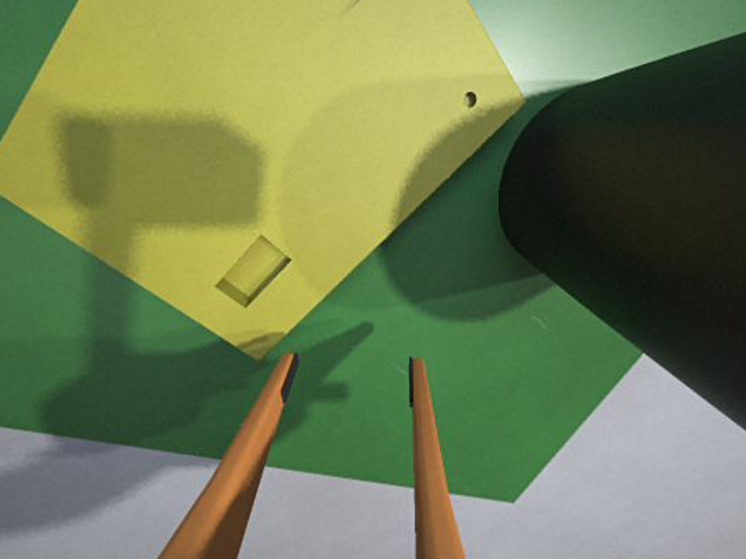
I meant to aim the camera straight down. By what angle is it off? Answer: 22°.
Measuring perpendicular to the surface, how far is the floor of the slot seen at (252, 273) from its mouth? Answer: 1 cm.
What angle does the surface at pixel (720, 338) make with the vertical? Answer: 1°.
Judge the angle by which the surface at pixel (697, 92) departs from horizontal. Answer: 88°.
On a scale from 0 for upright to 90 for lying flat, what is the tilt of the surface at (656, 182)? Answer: 1°.
